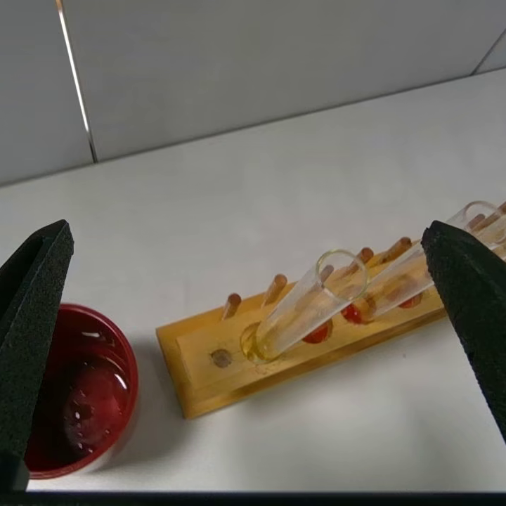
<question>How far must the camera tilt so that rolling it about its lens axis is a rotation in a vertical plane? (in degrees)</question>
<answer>61</answer>
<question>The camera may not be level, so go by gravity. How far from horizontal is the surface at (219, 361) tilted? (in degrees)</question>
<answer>3</answer>
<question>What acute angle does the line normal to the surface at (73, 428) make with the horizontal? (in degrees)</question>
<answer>87</answer>
